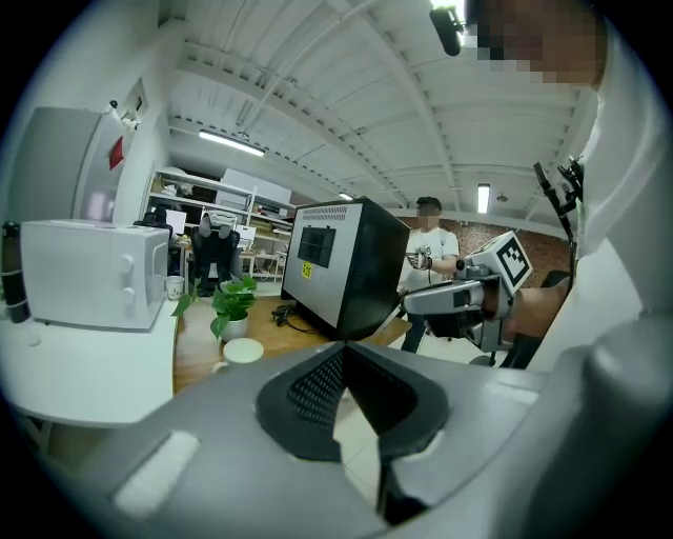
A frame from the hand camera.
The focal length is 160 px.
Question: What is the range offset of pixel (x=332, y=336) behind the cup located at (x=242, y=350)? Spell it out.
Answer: twenty-two centimetres

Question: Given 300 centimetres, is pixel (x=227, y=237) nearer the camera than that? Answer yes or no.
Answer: yes

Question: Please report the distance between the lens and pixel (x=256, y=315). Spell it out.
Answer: sixty centimetres

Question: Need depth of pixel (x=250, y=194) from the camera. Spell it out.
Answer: two hundred eighty centimetres

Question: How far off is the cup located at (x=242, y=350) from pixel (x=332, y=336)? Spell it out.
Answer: twenty-nine centimetres

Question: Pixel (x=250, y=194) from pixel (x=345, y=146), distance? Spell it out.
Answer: two hundred four centimetres

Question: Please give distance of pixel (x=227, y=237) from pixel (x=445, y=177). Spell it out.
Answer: three hundred seventy-three centimetres

